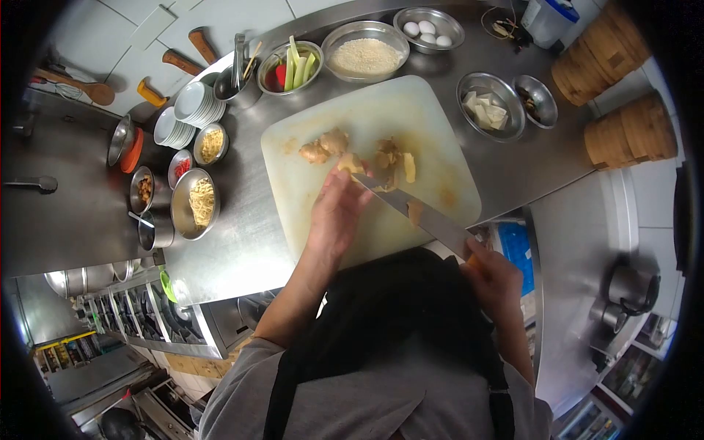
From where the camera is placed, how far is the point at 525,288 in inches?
24.83

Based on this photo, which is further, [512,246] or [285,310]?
[512,246]

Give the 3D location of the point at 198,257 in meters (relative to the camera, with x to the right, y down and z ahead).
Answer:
(-0.412, 0.106, 0.520)

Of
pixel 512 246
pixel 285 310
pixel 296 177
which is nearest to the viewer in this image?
pixel 285 310

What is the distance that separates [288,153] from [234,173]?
0.169 metres

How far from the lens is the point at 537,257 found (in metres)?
0.401

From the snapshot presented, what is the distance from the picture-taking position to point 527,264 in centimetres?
61.9

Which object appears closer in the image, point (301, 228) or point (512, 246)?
point (301, 228)

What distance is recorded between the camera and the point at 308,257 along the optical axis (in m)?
0.343

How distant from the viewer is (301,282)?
0.346 m

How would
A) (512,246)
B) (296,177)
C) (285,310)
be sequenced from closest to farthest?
(285,310) → (296,177) → (512,246)

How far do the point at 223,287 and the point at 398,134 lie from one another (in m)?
0.552

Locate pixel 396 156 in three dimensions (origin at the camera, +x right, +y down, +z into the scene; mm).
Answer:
(93, -119, 411)

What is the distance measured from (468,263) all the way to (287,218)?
34.7cm

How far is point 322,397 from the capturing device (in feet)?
0.536

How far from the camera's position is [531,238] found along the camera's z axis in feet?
1.363

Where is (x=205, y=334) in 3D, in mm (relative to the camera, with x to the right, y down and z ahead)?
(-540, 441, 653)

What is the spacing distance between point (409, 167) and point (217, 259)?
0.500 m

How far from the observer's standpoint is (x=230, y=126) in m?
0.511

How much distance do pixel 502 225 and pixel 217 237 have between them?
848mm

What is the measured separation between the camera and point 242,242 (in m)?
0.495

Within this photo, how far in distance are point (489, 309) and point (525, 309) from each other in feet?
2.165

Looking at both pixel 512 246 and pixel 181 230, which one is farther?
pixel 512 246
